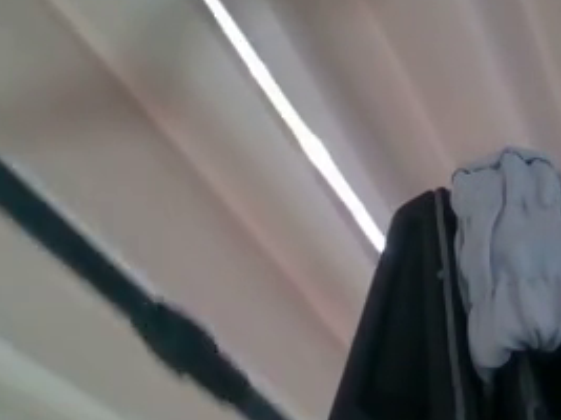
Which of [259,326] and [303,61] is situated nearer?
[303,61]

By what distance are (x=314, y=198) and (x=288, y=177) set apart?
4.2 cm

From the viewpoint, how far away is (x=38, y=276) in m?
0.761

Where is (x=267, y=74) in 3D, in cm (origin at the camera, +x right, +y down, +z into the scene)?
(-0.8, -12.7, 66.2)

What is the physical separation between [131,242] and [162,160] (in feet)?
0.305

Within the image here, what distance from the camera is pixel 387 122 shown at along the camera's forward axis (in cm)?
72.0

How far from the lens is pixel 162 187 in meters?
0.727

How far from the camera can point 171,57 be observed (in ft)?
2.081

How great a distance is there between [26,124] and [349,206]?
0.334 meters

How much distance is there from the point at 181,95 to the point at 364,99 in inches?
6.94

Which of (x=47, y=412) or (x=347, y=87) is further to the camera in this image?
(x=47, y=412)

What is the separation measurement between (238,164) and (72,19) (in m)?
0.205

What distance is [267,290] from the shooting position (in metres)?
0.858

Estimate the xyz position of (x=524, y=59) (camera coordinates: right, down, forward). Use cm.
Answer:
(25.4, -15.8, 69.1)

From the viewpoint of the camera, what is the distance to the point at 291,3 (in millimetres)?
619

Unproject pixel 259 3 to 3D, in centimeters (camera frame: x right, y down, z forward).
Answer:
(-1.5, -17.8, 61.5)

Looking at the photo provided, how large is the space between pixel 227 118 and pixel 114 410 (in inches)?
17.34

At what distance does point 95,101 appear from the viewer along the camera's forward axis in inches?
25.56

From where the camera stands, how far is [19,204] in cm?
35.5

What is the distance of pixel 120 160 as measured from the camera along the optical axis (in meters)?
0.691

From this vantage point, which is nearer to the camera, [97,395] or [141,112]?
[141,112]
